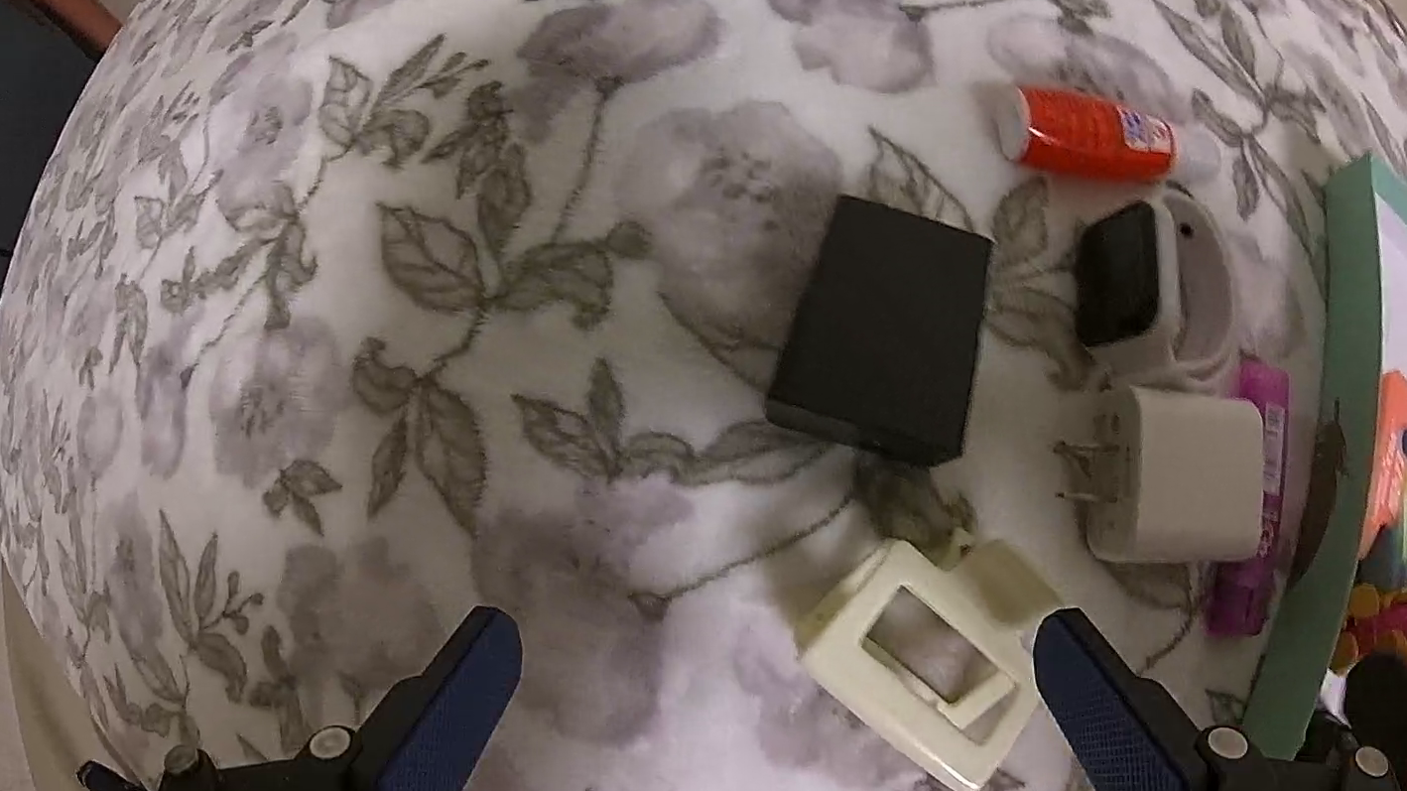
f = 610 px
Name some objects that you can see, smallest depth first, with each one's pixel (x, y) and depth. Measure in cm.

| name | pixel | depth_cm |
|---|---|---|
| smartwatch with white band | [1157, 300] | 11.8 |
| white power adapter | [1175, 477] | 11.8 |
| black box | [879, 354] | 12.0 |
| purple tube | [1238, 600] | 13.0 |
| red glue stick | [1063, 132] | 13.5 |

